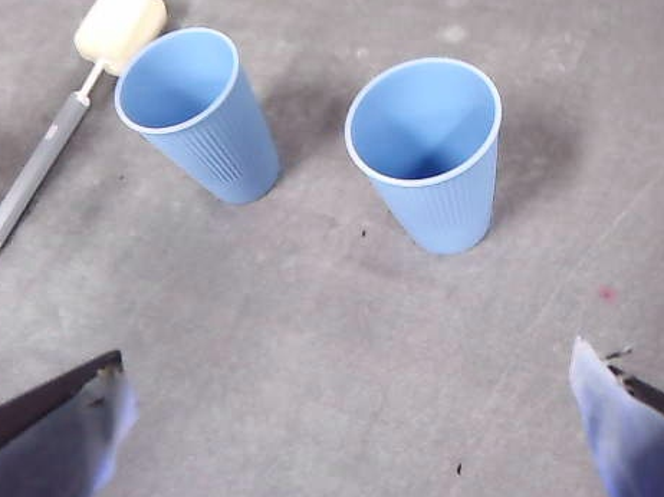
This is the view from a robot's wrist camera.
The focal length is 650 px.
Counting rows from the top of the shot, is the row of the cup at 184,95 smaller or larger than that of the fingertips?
The row number is smaller for the cup at 184,95.
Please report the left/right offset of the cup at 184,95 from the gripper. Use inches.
About 4.7 in left.
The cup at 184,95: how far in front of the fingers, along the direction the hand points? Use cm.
The cup at 184,95 is 34.5 cm ahead.
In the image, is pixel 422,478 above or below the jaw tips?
Pixel 422,478 appears below the jaw tips in the image.
